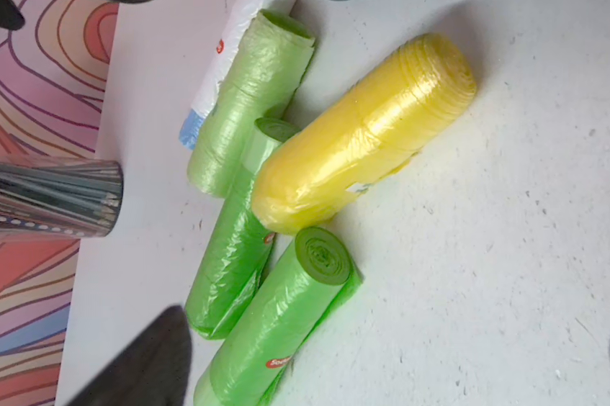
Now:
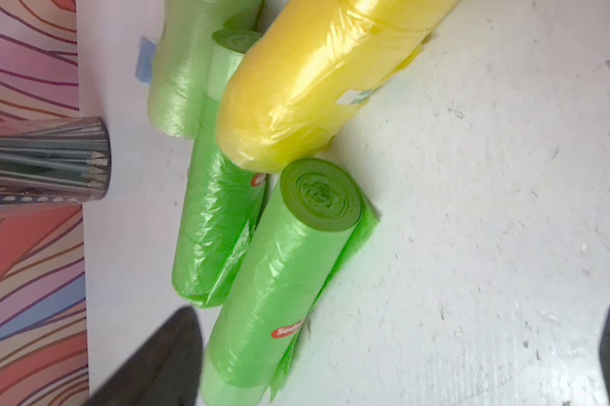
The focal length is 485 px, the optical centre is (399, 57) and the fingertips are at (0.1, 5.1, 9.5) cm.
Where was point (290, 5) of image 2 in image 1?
[323, 116]
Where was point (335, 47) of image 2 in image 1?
[352, 153]
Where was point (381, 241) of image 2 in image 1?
[361, 298]
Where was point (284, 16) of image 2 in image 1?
[318, 124]
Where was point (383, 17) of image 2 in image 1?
[387, 140]
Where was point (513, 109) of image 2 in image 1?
[466, 213]
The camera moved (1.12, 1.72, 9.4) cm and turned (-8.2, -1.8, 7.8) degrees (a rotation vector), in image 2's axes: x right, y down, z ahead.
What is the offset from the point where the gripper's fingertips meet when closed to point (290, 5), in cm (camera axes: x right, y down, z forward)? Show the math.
Match in image 1: (323, 116)
Lens distortion: small
Corrected for the turn = (323, 116) rotated by (8.2, 1.8, -7.8) degrees = (343, 55)
Parallax in x = 343 - 290 = 53 px
Pixels from centre = 343 - 399 = -56 px
Depth = (focal length * move right - pixels from centre * move ahead) / parallax = (485 * 1.12 - (-56) * 9.4) / 53 = (543.2 - (-526.4)) / 53 = 1069.6 / 53 = 20.2 cm
Right of the camera ~ -4.5 cm
Down from the camera ~ -2.0 cm
From the fingertips = (right, down, depth) - fingertips = (-4.5, -2.0, 20.2) - (0.1, 5.1, 9.5) = (-4.6, -7.1, 10.7) cm
Is that point where the fingertips would close? no
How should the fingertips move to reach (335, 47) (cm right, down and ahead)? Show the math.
Match in image 1: (352, 153)
Lens distortion: small
Corrected for the turn = (352, 153) rotated by (8.2, 1.8, -7.8) degrees = (377, 87)
Parallax in x = 377 - 335 = 42 px
Pixels from centre = 377 - 399 = -22 px
Depth = (focal length * move right - pixels from centre * move ahead) / parallax = (485 * 1.12 - (-22) * 9.4) / 42 = (543.2 - (-206.8)) / 42 = 750 / 42 = 17.9 cm
Right of the camera = (x - centre x) * depth / focal length = (335 - 399) * 17.9 / 485 = -2.4 cm
Down from the camera = (y - centre y) * depth / focal length = (47 - 57) * 17.9 / 485 = -0.4 cm
From the fingertips = (right, down, depth) - fingertips = (-2.4, -0.4, 17.9) - (0.1, 5.1, 9.5) = (-2.5, -5.5, 8.4) cm
Is that point where the fingertips would close? no
